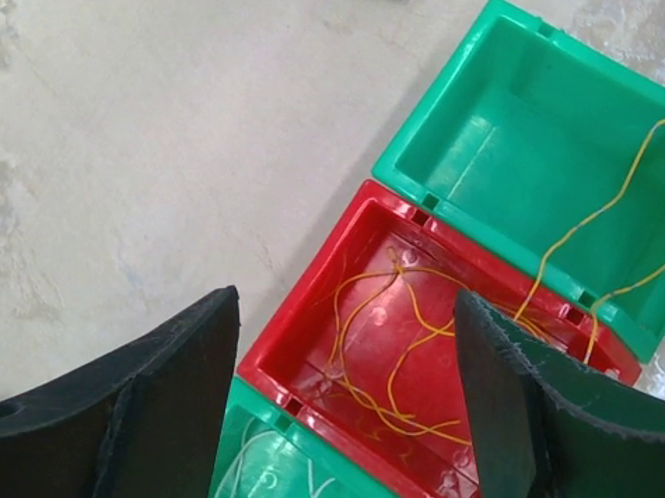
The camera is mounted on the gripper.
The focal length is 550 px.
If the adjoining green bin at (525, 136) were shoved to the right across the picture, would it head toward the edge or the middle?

The edge.

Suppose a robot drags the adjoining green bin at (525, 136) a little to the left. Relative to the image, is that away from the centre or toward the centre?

Toward the centre.

